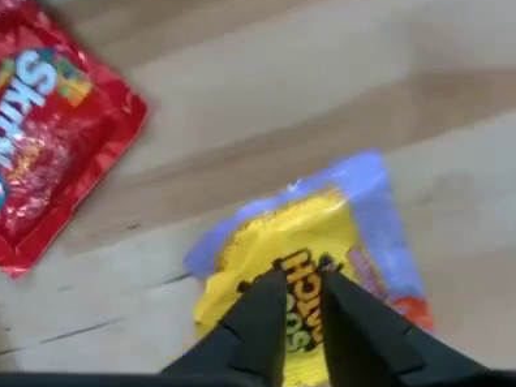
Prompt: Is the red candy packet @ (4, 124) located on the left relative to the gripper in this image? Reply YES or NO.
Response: YES

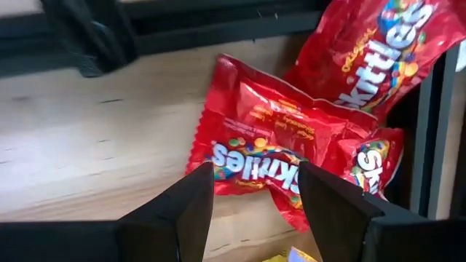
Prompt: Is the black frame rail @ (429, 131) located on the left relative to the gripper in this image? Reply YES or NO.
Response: NO

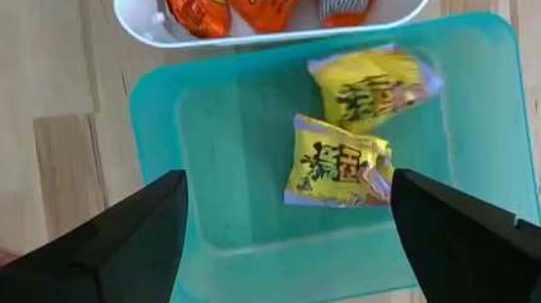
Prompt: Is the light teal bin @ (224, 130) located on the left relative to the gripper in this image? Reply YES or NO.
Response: YES

